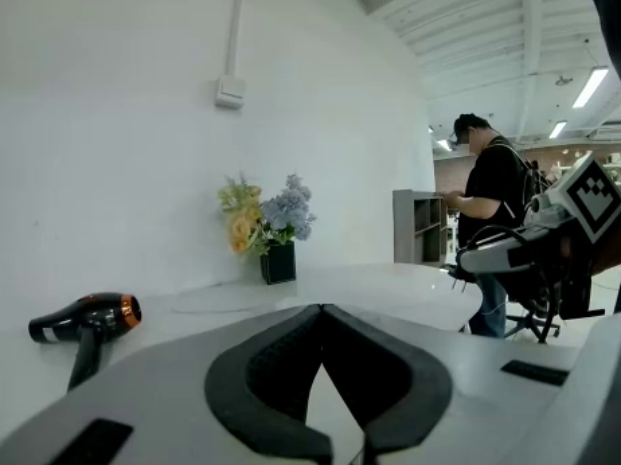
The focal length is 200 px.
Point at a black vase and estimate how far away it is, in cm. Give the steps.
Pixel: (278, 265)
Edges: (260, 265), (295, 261)
Apparent size = √((295 − 260)² + (265 − 261)²) = 35 px
True size ≈ 10.2 cm
Distance = focal length × true size ÷ apparent size = 200 × 10.2 ÷ 35 = 58.3 cm
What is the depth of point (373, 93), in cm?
117.3
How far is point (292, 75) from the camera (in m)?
0.747
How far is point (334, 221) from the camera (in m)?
0.889
